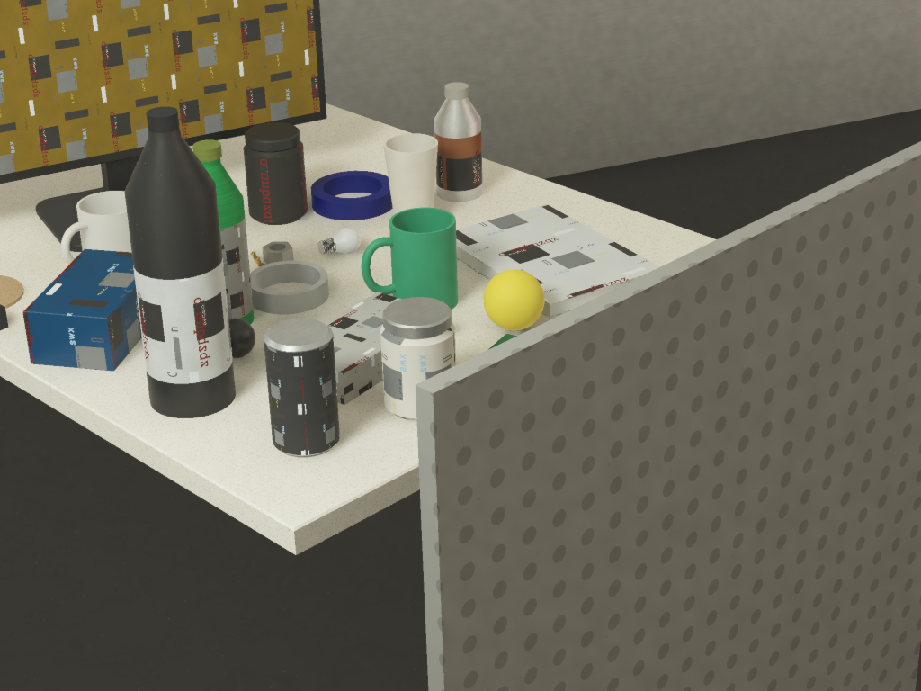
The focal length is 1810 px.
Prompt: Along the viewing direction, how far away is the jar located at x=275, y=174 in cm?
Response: 222 centimetres.

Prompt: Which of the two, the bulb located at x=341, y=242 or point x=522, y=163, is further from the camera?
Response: Point x=522, y=163.

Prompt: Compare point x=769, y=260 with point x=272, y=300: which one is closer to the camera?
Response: Point x=769, y=260.

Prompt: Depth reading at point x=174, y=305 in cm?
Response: 177 centimetres.

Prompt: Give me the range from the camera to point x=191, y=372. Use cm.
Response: 180 centimetres.

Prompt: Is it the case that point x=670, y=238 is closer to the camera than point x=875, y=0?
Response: Yes.

